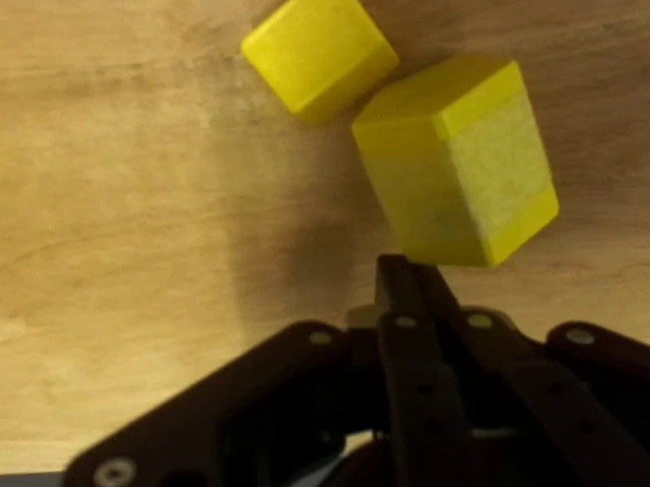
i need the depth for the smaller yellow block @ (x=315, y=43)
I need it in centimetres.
Around 14.0 centimetres.
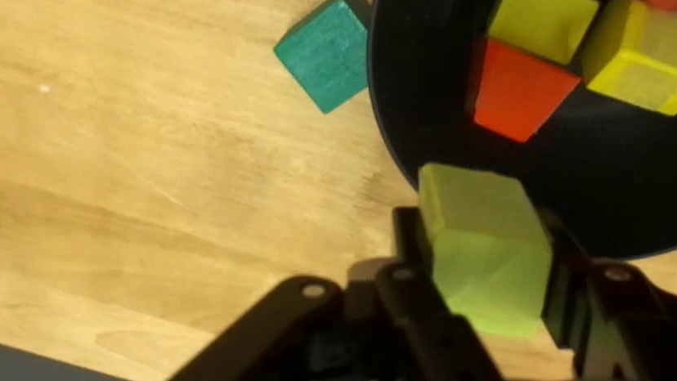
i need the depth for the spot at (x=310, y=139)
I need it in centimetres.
Around 31.3 centimetres.
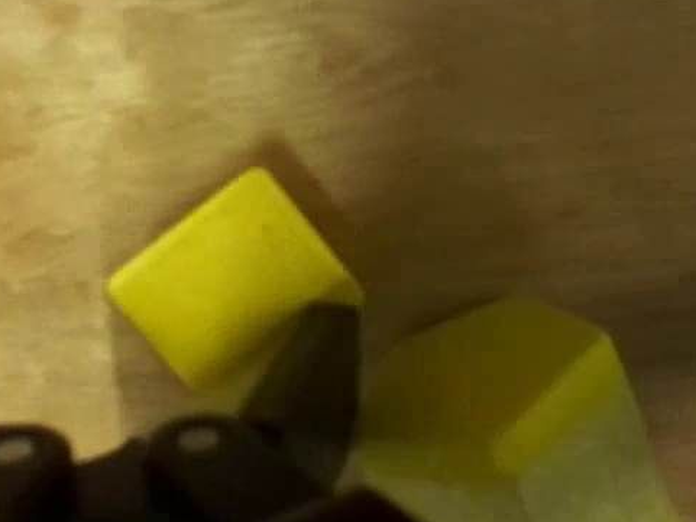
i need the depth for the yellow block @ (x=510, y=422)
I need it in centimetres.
Around 13.4 centimetres.
